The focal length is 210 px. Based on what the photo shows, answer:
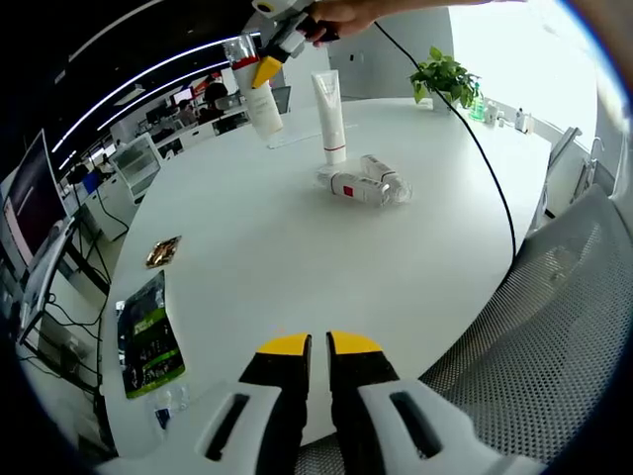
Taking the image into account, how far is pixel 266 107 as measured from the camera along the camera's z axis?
0.805 ft

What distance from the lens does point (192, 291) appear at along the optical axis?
0.212 m

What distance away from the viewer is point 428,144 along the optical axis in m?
0.442

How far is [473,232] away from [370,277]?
0.160 meters

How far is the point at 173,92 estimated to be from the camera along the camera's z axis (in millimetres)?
2832

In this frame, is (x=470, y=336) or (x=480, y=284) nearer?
(x=470, y=336)

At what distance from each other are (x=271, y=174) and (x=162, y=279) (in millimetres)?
282

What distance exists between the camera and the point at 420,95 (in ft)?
2.775

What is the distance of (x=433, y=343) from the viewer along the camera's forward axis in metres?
0.141

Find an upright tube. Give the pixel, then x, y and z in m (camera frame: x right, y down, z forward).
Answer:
[330,118], at (0.019, -0.210, 0.325)

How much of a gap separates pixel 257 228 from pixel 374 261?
0.535ft

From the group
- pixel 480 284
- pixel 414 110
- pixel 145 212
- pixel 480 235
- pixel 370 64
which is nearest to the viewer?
pixel 480 284

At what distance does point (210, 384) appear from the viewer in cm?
13.3

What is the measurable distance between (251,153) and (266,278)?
436 millimetres

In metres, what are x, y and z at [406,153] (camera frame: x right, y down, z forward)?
(0.188, -0.183, 0.404)

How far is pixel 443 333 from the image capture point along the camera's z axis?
0.473ft

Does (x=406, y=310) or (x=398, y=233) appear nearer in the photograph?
(x=406, y=310)

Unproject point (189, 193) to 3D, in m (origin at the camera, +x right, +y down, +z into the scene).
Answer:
(-0.308, -0.104, 0.417)
